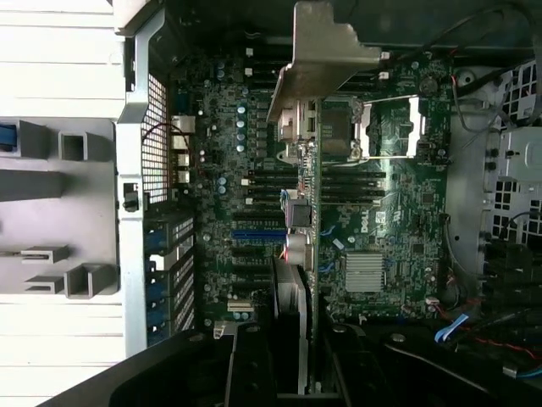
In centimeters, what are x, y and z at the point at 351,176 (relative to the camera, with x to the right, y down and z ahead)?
(9.2, -3.5, 37.4)

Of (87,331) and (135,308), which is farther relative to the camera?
(87,331)

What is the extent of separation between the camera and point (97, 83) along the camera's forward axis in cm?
38.0

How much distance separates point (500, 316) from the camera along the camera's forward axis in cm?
28.7

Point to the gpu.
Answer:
(309, 213)

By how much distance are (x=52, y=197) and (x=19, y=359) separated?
0.21m

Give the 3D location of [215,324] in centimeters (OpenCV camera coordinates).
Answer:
(-6.3, 13.4, 38.4)

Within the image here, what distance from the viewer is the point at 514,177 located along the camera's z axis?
29.8 centimetres

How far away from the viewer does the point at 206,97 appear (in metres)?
0.37

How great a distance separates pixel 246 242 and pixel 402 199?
18.4 centimetres

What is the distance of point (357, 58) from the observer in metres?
0.08

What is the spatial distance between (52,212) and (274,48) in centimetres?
31.7

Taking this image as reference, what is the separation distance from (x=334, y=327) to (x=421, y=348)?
2.8 centimetres

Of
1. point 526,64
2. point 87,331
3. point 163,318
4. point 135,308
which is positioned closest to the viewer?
point 135,308

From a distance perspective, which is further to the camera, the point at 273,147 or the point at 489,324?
the point at 273,147

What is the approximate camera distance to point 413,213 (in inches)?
14.97

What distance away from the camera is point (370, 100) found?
36.8 cm

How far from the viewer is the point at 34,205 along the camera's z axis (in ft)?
1.27
